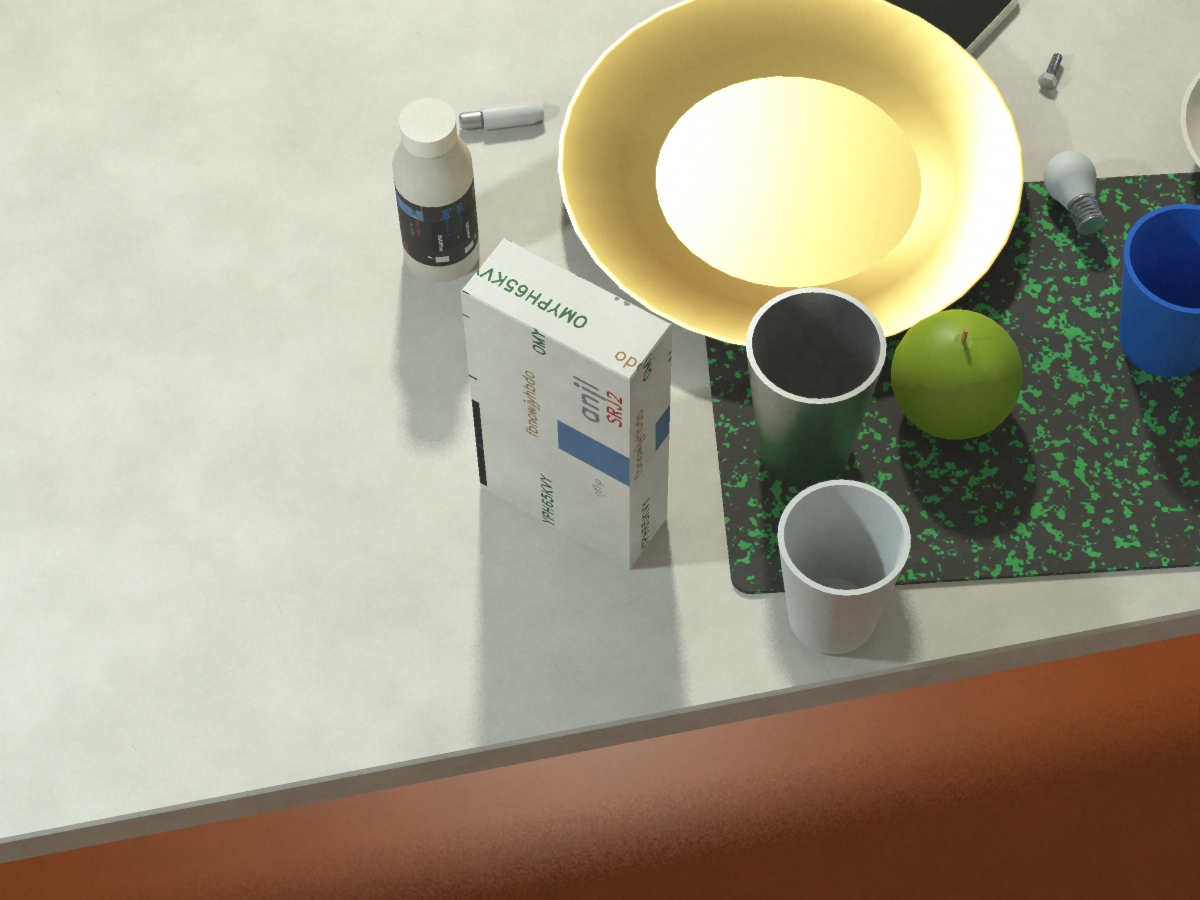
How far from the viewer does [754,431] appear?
4.360 ft

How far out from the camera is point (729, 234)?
4.570 ft

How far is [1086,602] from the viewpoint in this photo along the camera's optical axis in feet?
4.185

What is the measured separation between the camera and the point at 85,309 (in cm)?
137.9

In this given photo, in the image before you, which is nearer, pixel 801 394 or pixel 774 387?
pixel 774 387

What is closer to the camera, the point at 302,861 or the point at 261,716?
the point at 261,716

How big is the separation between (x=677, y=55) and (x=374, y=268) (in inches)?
8.84

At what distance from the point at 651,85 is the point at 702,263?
127 millimetres

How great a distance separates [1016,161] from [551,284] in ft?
1.176

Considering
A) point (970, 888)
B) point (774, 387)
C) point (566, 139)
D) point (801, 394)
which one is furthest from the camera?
point (970, 888)

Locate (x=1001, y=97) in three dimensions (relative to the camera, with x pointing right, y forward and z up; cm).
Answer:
(23.2, 141.8, 20.4)

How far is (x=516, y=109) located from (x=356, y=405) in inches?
8.42

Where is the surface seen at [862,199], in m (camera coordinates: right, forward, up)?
(0.150, 1.405, 0.143)

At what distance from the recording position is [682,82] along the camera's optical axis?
1.446 metres

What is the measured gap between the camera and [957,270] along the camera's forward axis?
1360mm

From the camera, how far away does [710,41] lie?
1455 millimetres

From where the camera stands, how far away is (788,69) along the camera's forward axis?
1454 mm
